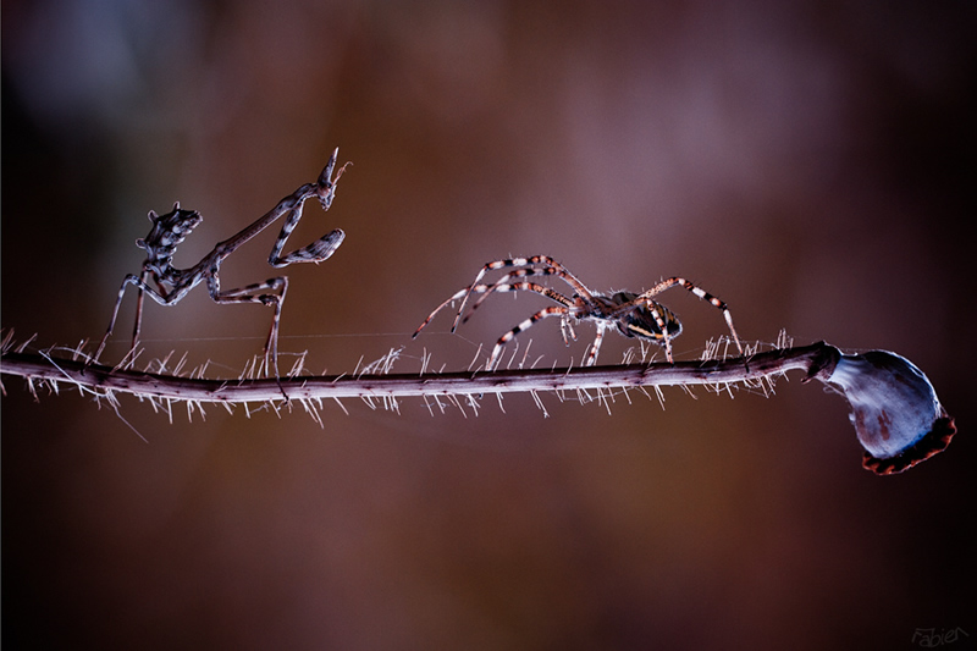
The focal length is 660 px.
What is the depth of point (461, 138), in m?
0.117
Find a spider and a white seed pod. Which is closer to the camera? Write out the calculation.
Spider: pixel (583, 307), depth ≈ 8.1 cm
White seed pod: pixel (892, 410), depth ≈ 5.9 cm
Compare the depths: 5.9 < 8.1
Answer: white seed pod
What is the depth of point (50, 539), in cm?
10.4
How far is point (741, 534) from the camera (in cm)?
10.9
